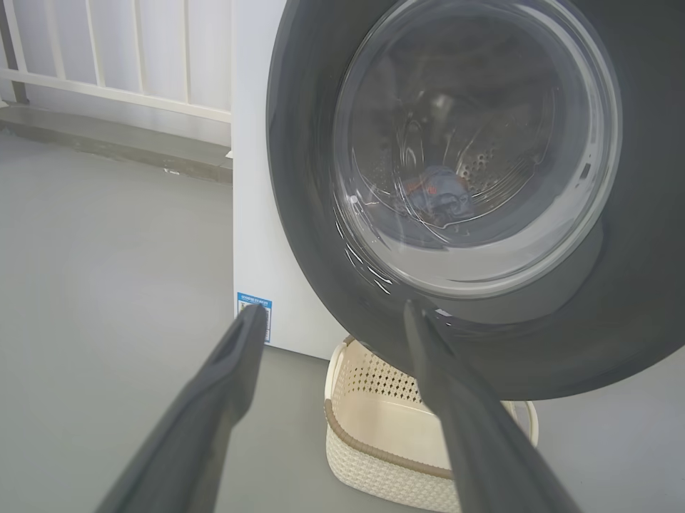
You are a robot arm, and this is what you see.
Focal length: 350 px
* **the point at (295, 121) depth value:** 0.451 metres
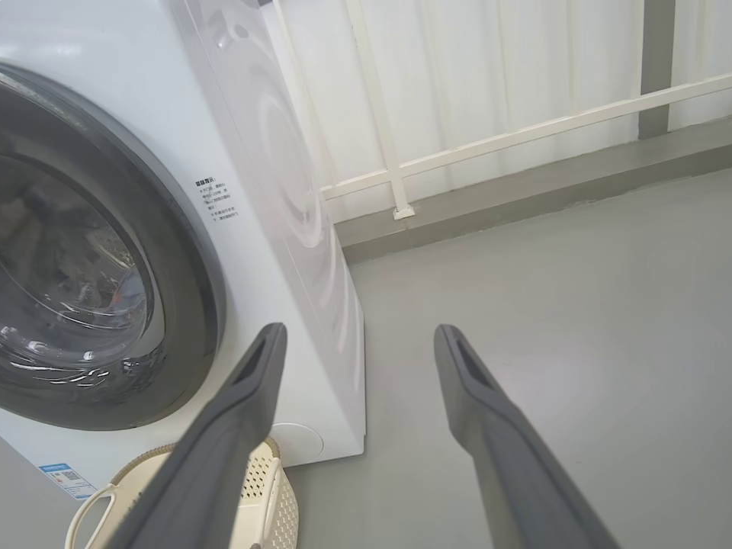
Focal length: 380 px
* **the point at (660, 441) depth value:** 0.524 metres
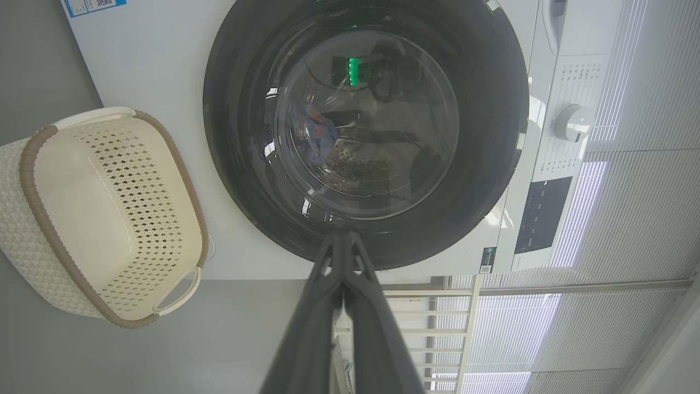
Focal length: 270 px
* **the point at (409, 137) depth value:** 0.436 metres
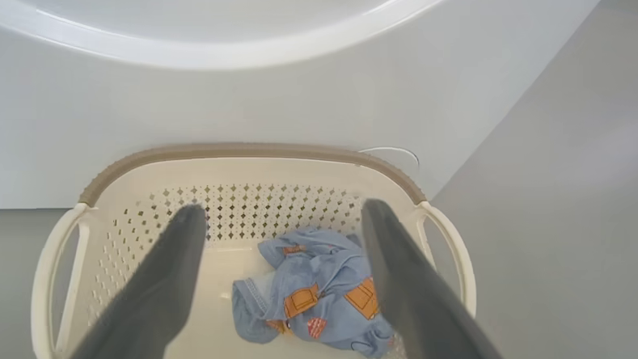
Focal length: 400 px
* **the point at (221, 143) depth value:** 0.350 metres
